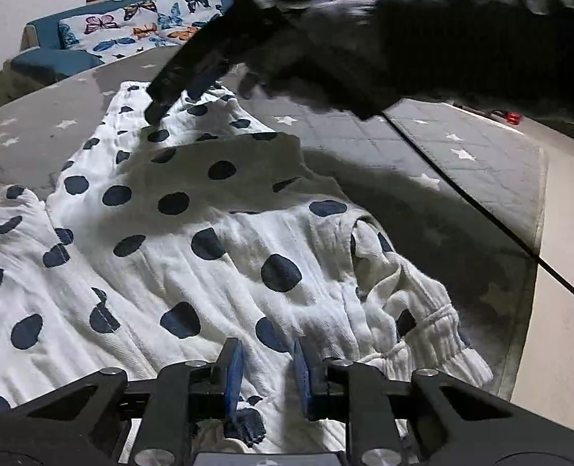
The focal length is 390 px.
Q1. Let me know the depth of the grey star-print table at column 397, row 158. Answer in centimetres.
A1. 33.0

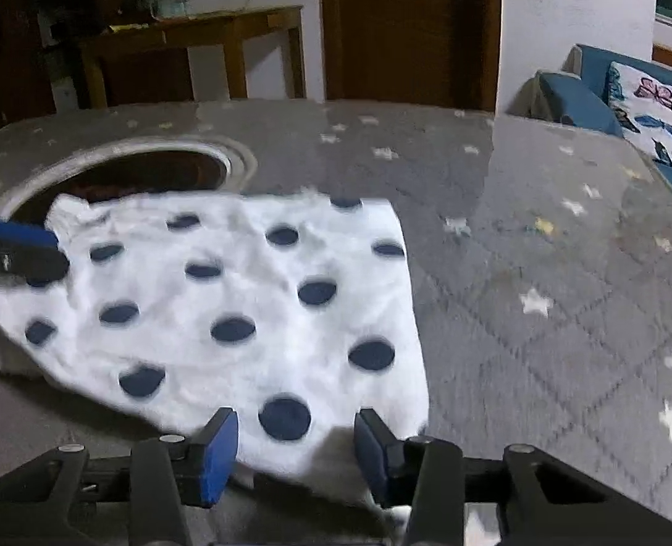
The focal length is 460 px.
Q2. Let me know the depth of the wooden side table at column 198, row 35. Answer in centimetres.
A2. 150.9

